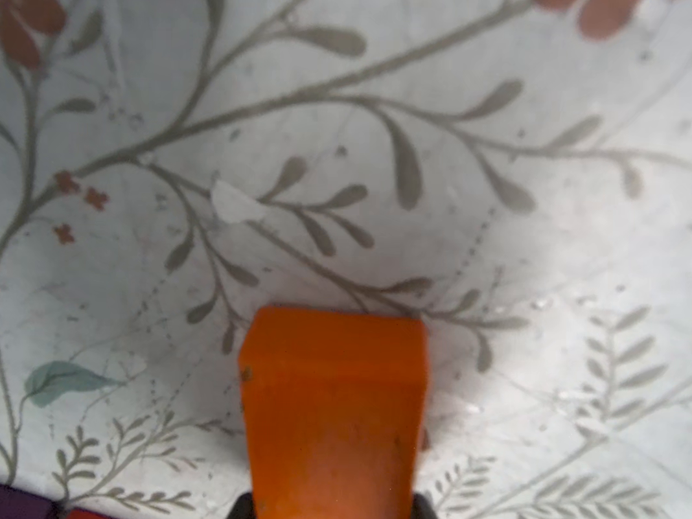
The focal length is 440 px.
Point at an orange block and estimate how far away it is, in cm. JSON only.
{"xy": [335, 373], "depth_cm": 6.7}
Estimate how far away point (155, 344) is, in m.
0.088
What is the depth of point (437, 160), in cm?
6.1
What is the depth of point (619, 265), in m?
0.065
